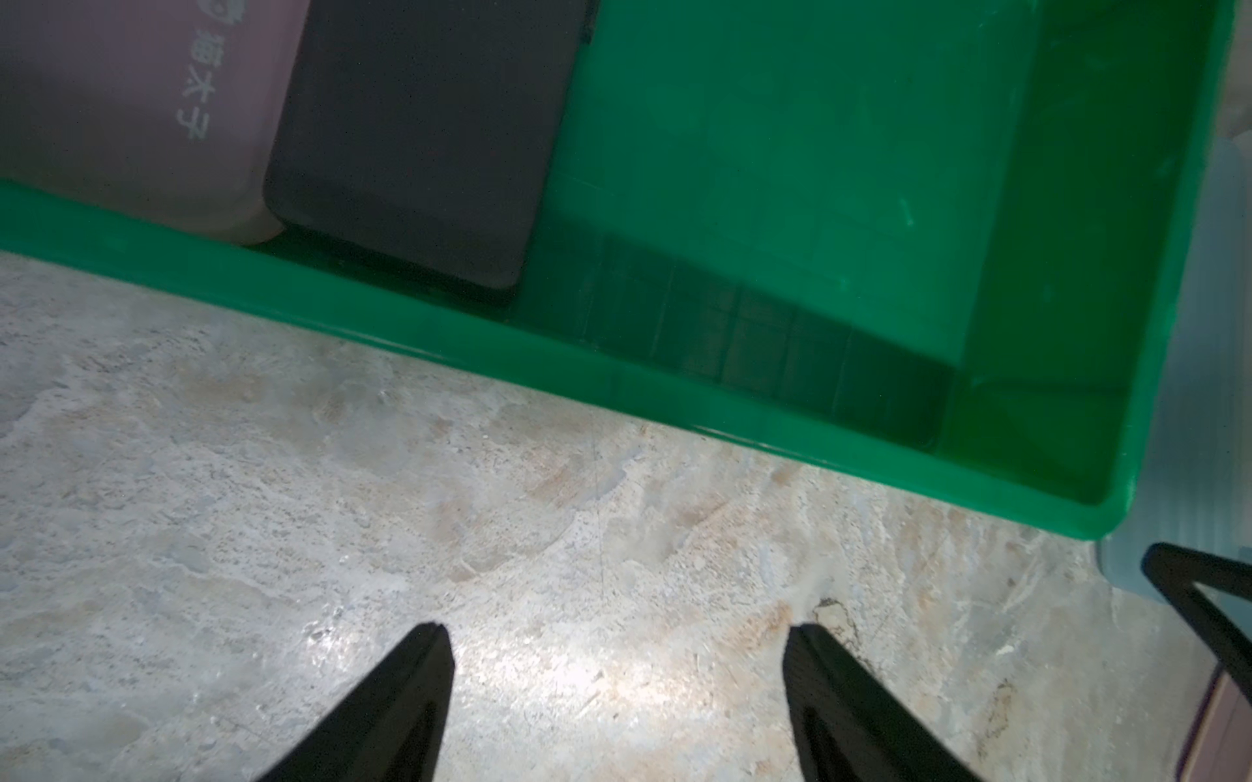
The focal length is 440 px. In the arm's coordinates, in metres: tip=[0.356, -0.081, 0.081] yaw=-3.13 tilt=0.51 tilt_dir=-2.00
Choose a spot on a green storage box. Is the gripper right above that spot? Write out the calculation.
Green storage box: pixel (854, 262)
Where the gripper would land: (575, 534)
Error right in the picture: about 0.116 m
Error up in the picture: about 0.101 m
Picture right, in the arm's axes = (cos(yaw), sin(yaw)) = (cos(-3.13), sin(-3.13)) = (-1.000, -0.012)
Picture up, in the arm's axes = (-sin(yaw), cos(yaw)) = (0.012, -1.000)
Move = error right * picture right + error up * picture up = 0.116 * (-1.000, -0.012) + 0.101 * (0.012, -1.000) = (-0.115, -0.102) m
Goal = tip + move = (0.356, -0.081) + (-0.115, -0.102) = (0.241, -0.183) m
Distance to move = sqrt((-0.115)^2 + (-0.102)^2) = 0.154 m
Lined up (within 0.02 m)? 0.154 >= 0.02, so no
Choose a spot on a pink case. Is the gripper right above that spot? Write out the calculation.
Pink case: pixel (141, 88)
Where the gripper would land: (575, 534)
Error right in the picture: about -0.113 m
Error up in the picture: about 0.122 m
Picture right, in the arm's axes = (cos(yaw), sin(yaw)) = (cos(-3.13), sin(-3.13)) = (-1.000, -0.012)
Picture up, in the arm's axes = (-sin(yaw), cos(yaw)) = (0.012, -1.000)
Move = error right * picture right + error up * picture up = -0.113 * (-1.000, -0.012) + 0.122 * (0.012, -1.000) = (0.114, -0.121) m
Goal = tip + move = (0.356, -0.081) + (0.114, -0.121) = (0.470, -0.202) m
Distance to move = sqrt(0.114^2 + (-0.121)^2) = 0.166 m
Lined up (within 0.02 m)? 0.166 >= 0.02, so no
